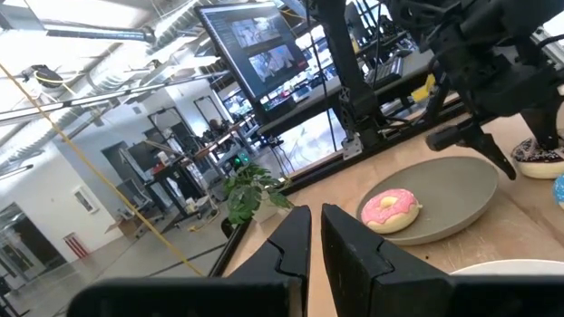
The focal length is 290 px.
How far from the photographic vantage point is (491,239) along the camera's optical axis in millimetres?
311

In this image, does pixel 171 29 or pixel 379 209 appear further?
pixel 171 29

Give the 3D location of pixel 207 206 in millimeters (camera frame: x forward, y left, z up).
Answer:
(3839, 975, -622)

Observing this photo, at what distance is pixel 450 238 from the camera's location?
0.34 meters

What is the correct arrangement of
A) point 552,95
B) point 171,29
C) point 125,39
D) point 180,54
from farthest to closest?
point 180,54 > point 171,29 > point 125,39 > point 552,95

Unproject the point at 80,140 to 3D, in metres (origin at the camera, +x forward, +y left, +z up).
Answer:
(4.286, 2.945, 0.258)

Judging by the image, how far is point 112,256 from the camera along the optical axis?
3.89m

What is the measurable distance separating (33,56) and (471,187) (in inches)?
163.40

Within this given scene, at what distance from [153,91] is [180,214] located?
1955 millimetres

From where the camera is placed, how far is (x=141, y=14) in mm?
3760

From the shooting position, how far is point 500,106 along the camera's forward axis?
0.32m

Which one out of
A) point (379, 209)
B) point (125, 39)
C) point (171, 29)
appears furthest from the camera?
point (171, 29)

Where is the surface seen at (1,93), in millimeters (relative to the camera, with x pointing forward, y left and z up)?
(3282, 3124, 721)

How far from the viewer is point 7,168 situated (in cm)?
419.6

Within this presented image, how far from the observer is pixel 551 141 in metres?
0.35

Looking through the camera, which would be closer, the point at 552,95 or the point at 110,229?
the point at 552,95

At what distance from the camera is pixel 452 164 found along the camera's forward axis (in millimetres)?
446

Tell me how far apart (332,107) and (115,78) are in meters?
4.06

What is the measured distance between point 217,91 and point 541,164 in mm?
4602

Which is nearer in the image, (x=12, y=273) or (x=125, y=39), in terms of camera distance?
(x=125, y=39)

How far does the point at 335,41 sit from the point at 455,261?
46.2cm

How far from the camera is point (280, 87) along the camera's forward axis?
129.9cm

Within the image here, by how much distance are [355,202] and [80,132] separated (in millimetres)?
4859
